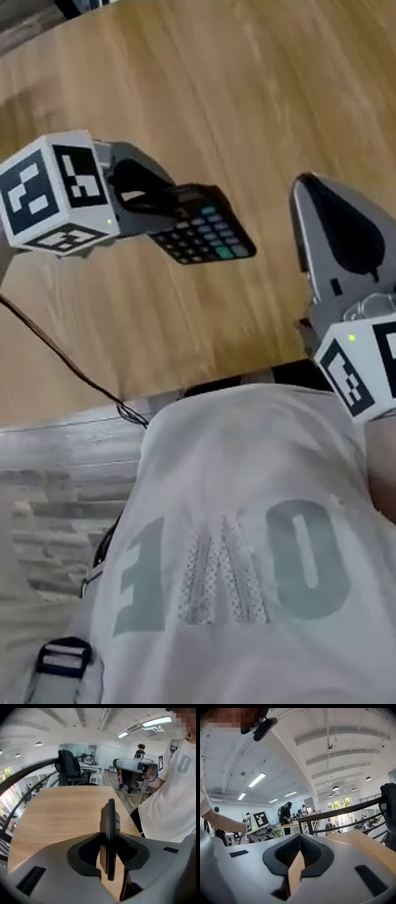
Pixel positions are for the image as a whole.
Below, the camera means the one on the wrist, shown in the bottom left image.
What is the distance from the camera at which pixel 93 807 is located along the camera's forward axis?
40.7cm

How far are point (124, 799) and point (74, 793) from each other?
6.341 feet

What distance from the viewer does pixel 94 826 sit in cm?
30.9

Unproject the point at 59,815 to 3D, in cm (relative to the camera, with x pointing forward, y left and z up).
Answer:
(33.6, 24.4, -5.6)

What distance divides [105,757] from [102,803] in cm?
489.4

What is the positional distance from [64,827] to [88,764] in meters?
2.283

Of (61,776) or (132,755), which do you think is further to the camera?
(132,755)

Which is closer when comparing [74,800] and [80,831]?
[80,831]

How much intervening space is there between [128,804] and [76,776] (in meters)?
1.774

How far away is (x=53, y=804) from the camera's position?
38.5cm

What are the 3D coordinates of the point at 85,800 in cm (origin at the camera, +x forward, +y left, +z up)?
(45.3, 10.1, 4.6)

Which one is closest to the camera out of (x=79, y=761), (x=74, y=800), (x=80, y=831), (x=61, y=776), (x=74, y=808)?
(x=80, y=831)

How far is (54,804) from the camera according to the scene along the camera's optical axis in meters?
0.390

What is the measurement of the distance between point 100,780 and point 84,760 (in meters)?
1.071

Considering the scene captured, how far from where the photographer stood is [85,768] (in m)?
1.526

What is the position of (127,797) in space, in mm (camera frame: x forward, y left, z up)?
(2128, -1172, 352)

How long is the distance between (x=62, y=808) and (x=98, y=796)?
11.39 inches

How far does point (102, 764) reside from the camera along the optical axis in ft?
13.121

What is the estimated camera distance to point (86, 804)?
0.417 m

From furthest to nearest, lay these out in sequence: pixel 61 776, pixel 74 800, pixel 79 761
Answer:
pixel 79 761 → pixel 61 776 → pixel 74 800

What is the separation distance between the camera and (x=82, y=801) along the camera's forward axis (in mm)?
441

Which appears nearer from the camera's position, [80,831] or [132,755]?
[80,831]

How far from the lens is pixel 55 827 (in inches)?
10.87
